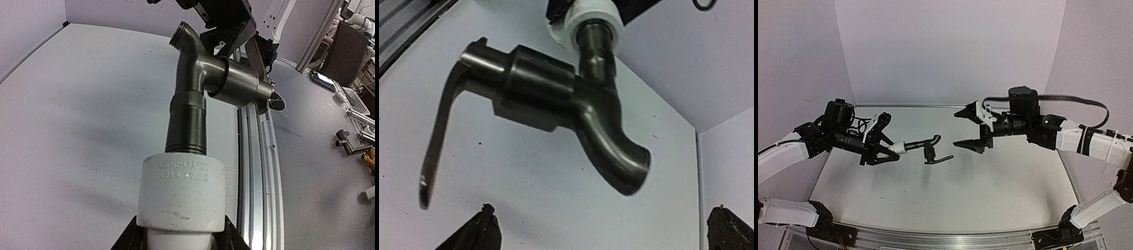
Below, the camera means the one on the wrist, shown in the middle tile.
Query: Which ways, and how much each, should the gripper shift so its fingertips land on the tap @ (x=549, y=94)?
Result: 22mm left; 35mm up; 35mm forward.
